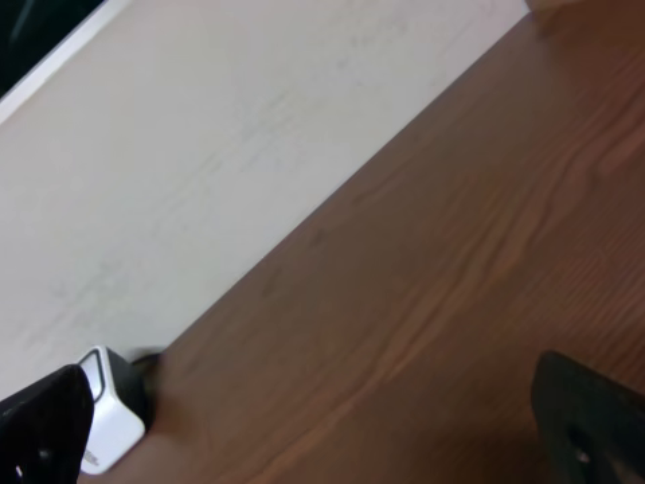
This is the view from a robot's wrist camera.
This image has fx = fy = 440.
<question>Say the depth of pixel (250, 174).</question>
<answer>601 mm.</answer>
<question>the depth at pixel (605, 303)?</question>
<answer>266 mm.</answer>
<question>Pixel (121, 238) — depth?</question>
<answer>568 mm.</answer>
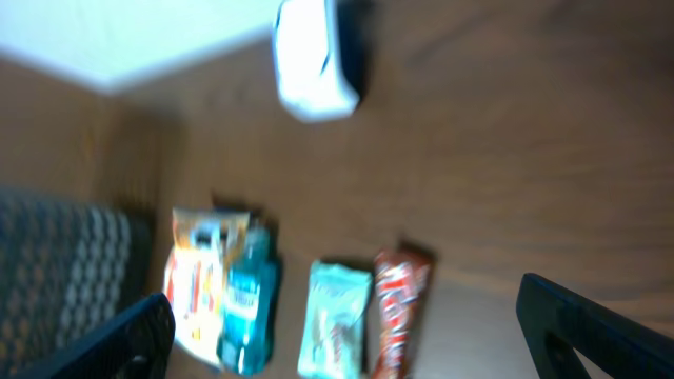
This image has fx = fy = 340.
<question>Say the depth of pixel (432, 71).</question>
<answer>368 mm.</answer>
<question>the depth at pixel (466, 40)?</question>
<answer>353 mm.</answer>
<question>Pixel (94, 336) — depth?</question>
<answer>70 mm.</answer>
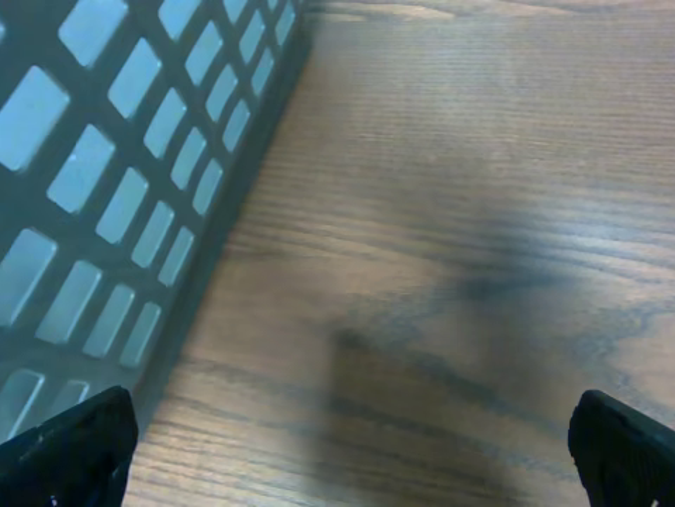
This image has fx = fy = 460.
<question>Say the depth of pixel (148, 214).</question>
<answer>177 mm.</answer>
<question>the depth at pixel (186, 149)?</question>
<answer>191 mm.</answer>
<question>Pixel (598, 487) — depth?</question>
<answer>84 mm.</answer>
